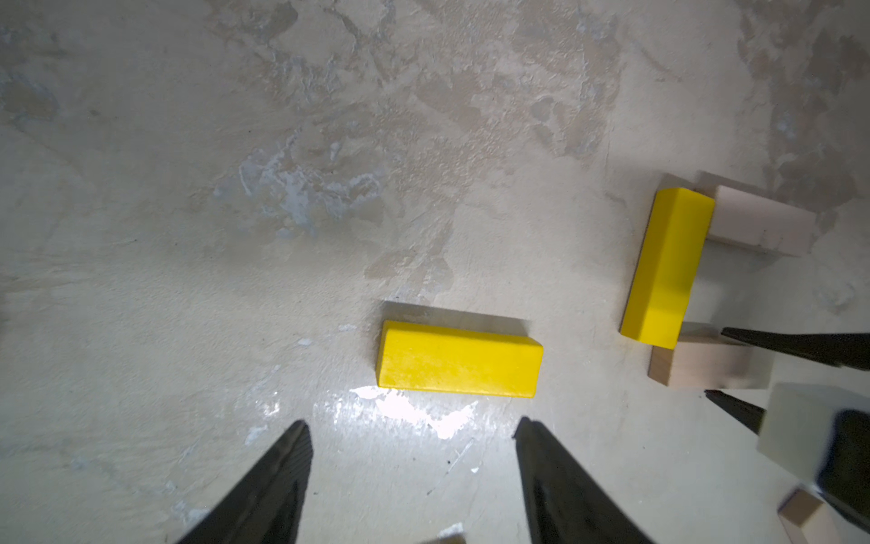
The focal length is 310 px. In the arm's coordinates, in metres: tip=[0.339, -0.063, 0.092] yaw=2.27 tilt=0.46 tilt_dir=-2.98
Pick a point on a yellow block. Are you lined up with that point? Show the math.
Yellow block: pixel (442, 359)
Going straight down, the gripper lands at: (394, 361)
Offset right in the picture ≈ 0.025 m
Offset up in the picture ≈ -0.001 m
Picture right, in the arm's axes = (cos(yaw), sin(yaw)) = (cos(2.27), sin(2.27)) = (-0.644, 0.765)
Picture up, in the arm's axes = (-sin(yaw), cos(yaw)) = (-0.765, -0.644)
Move = offset right × picture right + offset up × picture up = 0.025 × (-0.644, 0.765) + (-0.001) × (-0.765, -0.644) = (-0.015, 0.020) m
Target = tip + move = (0.339, -0.063) + (-0.015, 0.020) = (0.324, -0.043) m
Length of the move = √((-0.015)² + 0.020²) = 0.025 m
Lined up (within 0.02 m)? 0.025 ≥ 0.02, so no
